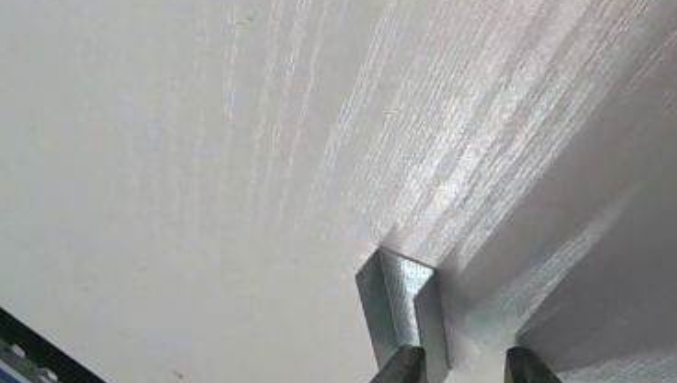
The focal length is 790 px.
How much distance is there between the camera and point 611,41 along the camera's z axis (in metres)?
0.088

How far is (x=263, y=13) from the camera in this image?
12.2cm

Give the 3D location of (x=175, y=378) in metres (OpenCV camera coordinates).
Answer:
(-0.054, 0.063, 0.275)

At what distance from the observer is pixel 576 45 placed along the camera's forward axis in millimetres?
91

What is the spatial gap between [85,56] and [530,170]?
0.094 metres

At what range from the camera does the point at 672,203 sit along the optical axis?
3.82 inches

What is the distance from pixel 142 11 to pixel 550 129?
0.243 ft

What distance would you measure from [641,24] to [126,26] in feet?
0.306

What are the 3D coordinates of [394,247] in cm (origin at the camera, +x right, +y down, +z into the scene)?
(1.0, 1.0, 14.3)

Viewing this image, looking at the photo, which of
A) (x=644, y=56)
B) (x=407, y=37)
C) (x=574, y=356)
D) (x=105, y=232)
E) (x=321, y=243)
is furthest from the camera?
(x=105, y=232)

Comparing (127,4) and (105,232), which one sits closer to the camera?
(127,4)

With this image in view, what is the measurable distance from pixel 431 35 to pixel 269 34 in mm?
30

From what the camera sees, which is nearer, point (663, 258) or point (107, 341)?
point (663, 258)

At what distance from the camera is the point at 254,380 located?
0.232 metres

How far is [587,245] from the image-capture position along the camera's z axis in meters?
0.112

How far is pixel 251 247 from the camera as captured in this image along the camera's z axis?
17.7 cm

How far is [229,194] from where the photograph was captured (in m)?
0.166

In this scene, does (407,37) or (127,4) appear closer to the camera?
(407,37)

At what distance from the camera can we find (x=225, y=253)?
7.34 inches

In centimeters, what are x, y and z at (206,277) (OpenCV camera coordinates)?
(-3.1, 2.1, 20.1)

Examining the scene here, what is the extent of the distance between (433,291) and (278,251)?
41 millimetres

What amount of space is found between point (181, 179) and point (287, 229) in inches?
1.08

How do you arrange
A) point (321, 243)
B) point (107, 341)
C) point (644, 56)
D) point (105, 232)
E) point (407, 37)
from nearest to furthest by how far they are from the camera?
point (644, 56) → point (407, 37) → point (321, 243) → point (105, 232) → point (107, 341)
